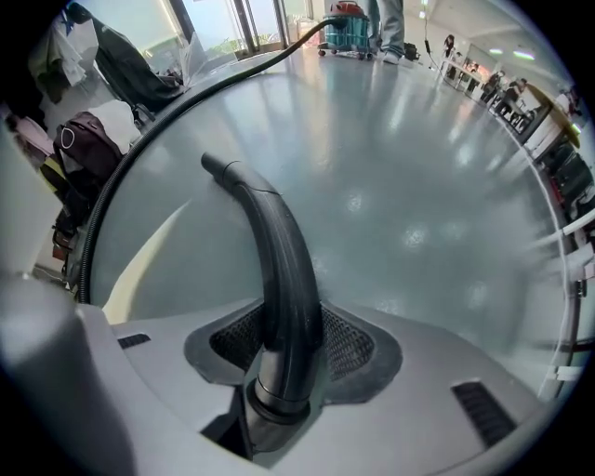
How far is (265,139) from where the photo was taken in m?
0.21

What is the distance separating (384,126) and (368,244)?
0.761 ft

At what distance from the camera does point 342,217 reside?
0.491ft

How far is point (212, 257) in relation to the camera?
5.89 inches

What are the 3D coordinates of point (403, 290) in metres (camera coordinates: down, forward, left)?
(0.057, 0.115, -0.109)

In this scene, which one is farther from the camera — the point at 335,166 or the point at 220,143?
the point at 220,143

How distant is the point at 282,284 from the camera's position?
0.10 metres

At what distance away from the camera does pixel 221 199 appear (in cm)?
17.5

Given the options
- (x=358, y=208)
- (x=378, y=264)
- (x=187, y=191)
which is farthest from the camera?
(x=187, y=191)

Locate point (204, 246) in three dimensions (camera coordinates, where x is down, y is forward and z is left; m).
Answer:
(0.016, 0.155, 0.112)

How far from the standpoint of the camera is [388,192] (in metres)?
0.15

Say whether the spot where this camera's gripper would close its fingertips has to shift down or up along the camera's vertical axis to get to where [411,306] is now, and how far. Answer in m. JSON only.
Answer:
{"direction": "down", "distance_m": 0.020}

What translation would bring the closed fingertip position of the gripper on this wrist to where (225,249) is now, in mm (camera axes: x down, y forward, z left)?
(-35, 45, 73)

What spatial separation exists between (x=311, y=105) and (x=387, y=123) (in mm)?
162

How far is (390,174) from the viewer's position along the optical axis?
0.529ft

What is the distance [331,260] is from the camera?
0.446 ft

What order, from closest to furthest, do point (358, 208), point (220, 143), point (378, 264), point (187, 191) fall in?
point (378, 264) → point (358, 208) → point (187, 191) → point (220, 143)

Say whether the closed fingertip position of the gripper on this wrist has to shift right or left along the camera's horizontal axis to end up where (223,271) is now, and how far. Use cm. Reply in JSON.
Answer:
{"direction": "left", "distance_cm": 7.2}

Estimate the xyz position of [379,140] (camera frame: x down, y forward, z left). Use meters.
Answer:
(-0.151, 0.183, -0.138)

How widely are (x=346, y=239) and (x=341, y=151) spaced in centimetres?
13.6

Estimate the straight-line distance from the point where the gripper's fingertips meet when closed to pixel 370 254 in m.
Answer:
0.09

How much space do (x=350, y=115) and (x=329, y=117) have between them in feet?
0.14

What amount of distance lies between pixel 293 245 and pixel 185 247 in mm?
151

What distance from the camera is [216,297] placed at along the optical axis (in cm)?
13.4

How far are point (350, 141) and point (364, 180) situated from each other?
3.26 inches

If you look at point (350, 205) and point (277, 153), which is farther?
point (277, 153)

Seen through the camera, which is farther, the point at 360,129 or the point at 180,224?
the point at 360,129
